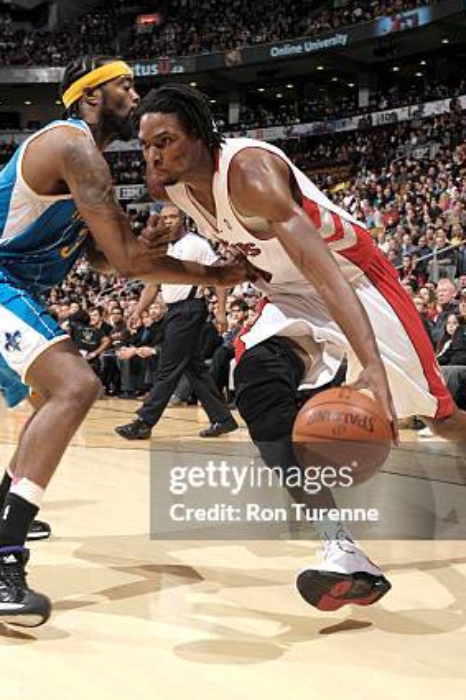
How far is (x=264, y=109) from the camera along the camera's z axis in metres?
31.0

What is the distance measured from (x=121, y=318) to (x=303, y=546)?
7885mm

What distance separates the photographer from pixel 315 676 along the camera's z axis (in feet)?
7.45

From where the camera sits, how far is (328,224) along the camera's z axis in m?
2.91

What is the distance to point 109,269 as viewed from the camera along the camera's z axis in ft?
10.7

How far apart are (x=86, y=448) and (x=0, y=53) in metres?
29.0

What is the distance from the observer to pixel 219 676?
228cm

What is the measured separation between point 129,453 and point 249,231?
3599 mm

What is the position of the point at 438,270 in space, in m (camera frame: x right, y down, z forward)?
(2.58, -0.99, 12.24)

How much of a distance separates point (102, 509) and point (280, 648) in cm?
202

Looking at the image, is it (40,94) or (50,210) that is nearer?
(50,210)

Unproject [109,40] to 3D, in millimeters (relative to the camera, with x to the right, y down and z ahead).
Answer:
(-4173, -10460, 32669)

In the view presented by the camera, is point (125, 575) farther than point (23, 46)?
No

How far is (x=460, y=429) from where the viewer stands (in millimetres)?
3333

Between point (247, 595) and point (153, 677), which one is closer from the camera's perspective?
point (153, 677)

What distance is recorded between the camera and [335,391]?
8.46 ft

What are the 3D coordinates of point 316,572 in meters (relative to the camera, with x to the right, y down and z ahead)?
(0.22, 0.58, 2.56)

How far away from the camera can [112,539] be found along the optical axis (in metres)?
3.79

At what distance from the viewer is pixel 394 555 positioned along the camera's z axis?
3547mm

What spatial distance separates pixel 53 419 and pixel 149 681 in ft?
2.85

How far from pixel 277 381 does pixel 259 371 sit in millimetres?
66

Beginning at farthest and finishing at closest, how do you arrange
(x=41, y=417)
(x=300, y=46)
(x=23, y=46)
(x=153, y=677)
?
(x=23, y=46), (x=300, y=46), (x=41, y=417), (x=153, y=677)

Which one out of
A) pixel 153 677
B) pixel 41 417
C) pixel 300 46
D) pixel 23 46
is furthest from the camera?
pixel 23 46
